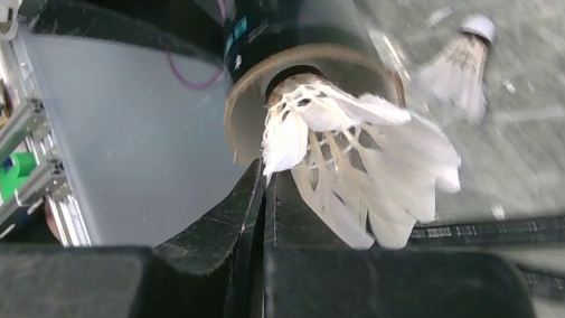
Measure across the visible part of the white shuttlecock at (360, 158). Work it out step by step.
Actual size ≈ 7.0 cm
Opposite edges: (275, 87), (433, 219)
Size in pixels = sqrt((433 - 275)^2 + (219 - 87)^2) = 206 px
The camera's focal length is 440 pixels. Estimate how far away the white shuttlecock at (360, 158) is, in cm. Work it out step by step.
Depth = focal length * actual size / size in pixels = 440 * 7.0 / 206 = 15.0 cm
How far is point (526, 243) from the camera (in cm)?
34.9
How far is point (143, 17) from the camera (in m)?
0.211
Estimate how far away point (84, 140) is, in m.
0.705
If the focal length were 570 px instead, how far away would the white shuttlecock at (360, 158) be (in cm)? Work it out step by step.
Depth = focal length * actual size / size in pixels = 570 * 7.0 / 206 = 19.4 cm
